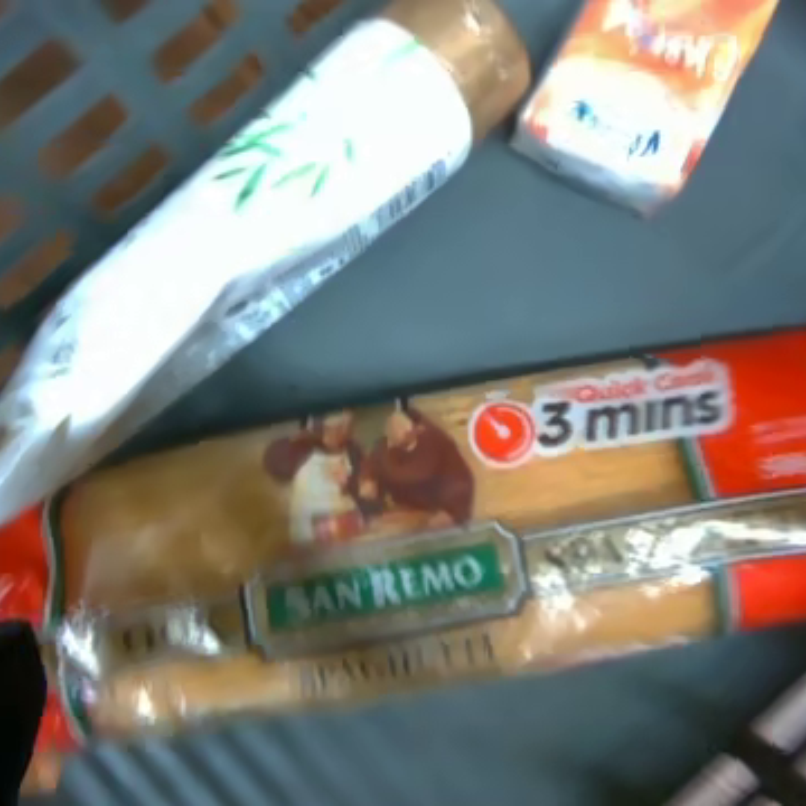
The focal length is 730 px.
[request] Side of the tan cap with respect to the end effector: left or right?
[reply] Should be right.
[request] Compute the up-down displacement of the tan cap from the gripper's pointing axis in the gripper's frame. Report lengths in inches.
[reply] 3.0 inches up relative to the gripper axis.
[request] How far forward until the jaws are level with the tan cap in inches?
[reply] 6.3 inches.
